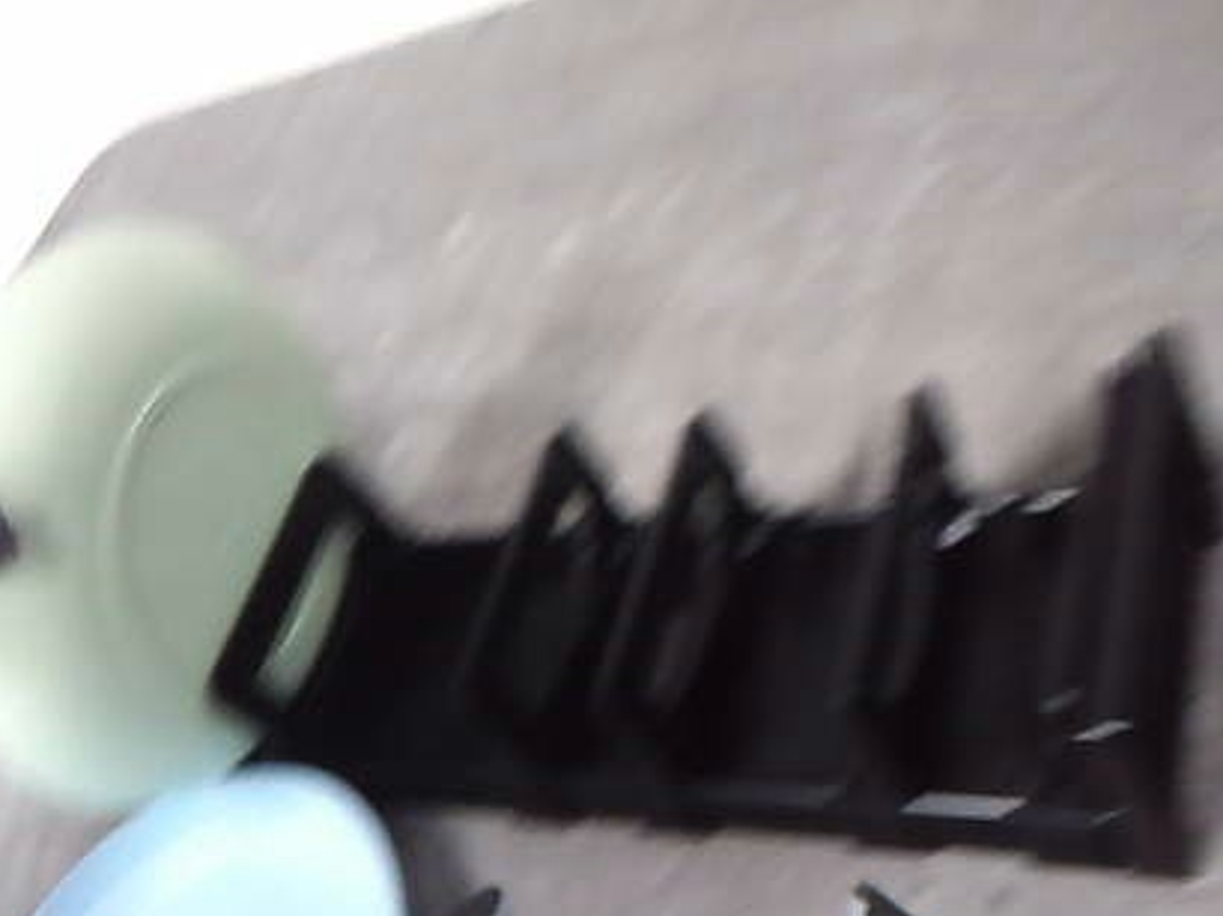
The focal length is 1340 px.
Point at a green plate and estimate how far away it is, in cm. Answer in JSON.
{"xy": [135, 410], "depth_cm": 40.5}
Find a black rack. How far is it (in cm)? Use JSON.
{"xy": [944, 666], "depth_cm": 40.2}
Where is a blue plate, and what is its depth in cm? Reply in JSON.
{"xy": [243, 902], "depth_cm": 49.8}
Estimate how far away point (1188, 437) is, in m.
0.353
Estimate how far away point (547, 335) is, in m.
0.602
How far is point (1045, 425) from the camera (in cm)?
44.3
